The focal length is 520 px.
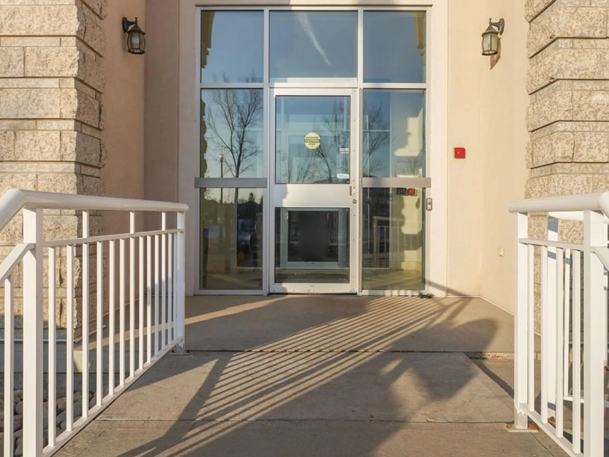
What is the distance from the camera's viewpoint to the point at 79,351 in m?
3.35

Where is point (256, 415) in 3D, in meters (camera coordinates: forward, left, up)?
(2.45, 0.22, -0.87)

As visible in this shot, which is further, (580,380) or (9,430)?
(580,380)

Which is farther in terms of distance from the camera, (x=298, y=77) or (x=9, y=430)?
(x=298, y=77)

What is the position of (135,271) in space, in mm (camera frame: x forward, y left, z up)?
(5123, 1644, -413)

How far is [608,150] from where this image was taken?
134 inches

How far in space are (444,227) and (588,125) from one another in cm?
231

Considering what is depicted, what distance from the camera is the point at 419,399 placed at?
2.67 m

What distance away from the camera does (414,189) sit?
5.67 metres

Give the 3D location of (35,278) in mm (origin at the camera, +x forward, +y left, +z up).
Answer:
(1749, 889, -165)

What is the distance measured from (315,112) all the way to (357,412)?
3855 millimetres

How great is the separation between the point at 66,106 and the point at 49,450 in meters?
2.41

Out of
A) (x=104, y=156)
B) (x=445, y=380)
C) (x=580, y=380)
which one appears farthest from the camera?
(x=104, y=156)

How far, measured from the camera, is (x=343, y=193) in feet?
18.5

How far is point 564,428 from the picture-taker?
2.38 m

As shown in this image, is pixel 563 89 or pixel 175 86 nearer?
pixel 563 89

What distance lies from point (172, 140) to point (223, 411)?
3711 millimetres

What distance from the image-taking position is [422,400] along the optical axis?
2.65m

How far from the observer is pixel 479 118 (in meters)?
5.46

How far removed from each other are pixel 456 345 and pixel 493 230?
71.8 inches

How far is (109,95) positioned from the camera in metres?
4.39

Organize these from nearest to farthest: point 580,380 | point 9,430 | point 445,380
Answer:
point 9,430 → point 580,380 → point 445,380

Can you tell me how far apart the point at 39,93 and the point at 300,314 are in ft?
8.81
